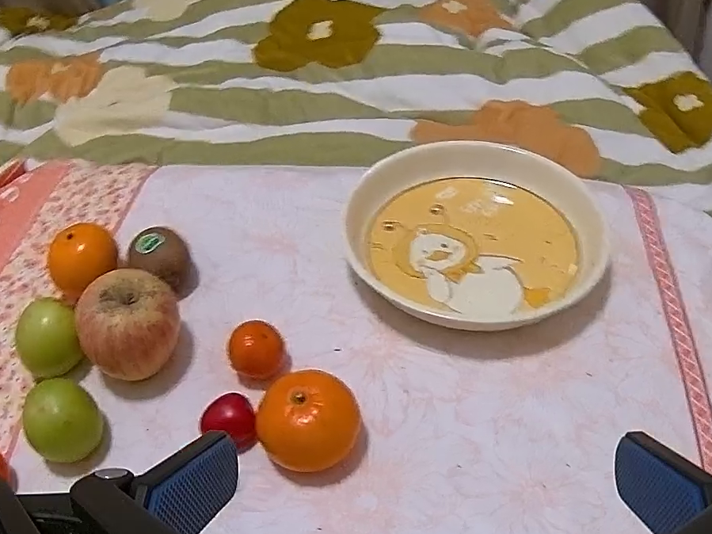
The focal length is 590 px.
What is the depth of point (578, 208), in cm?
45.6
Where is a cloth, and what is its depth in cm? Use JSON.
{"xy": [492, 443], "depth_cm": 34.3}
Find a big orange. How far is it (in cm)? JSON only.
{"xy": [308, 420], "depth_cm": 30.8}
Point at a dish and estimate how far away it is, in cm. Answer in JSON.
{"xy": [594, 252], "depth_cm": 42.1}
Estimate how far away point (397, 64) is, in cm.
95.7
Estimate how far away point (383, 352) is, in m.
0.388
